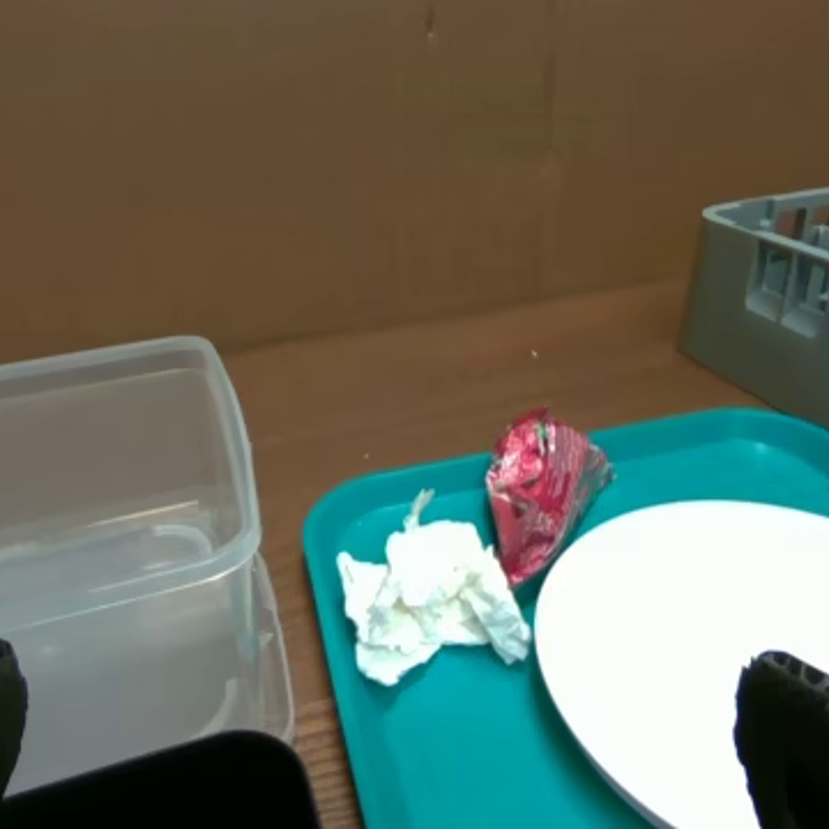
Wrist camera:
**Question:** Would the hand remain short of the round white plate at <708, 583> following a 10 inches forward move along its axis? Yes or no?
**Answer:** no

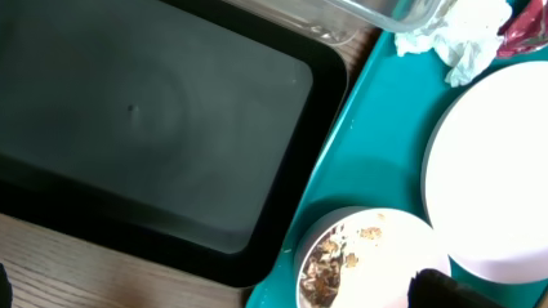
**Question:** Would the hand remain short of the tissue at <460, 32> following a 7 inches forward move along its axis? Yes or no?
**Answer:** yes

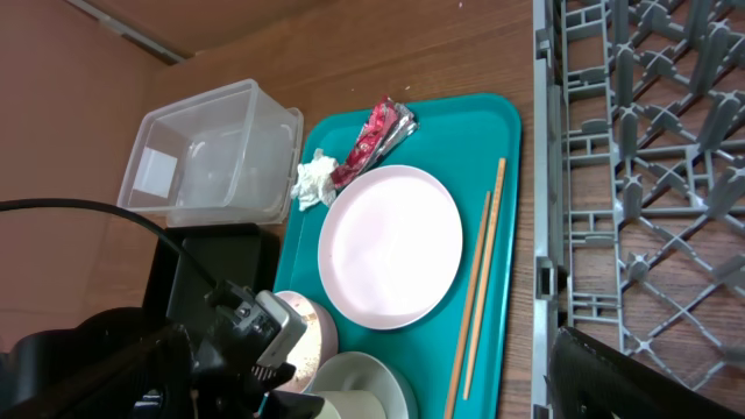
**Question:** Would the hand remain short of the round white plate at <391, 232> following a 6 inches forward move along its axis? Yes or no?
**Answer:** yes

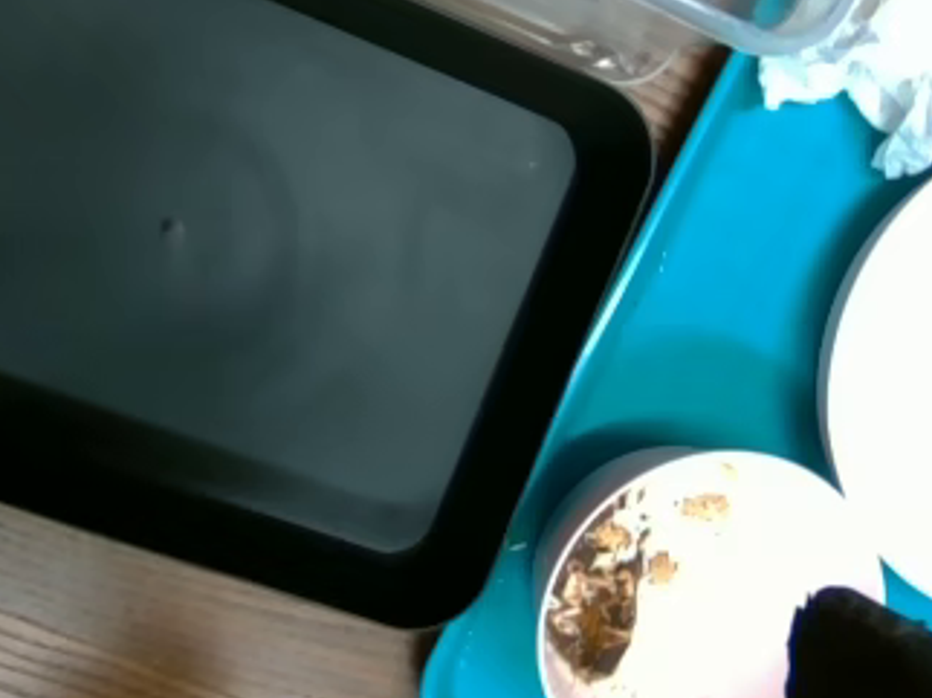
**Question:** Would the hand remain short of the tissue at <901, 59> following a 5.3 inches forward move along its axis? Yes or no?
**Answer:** yes

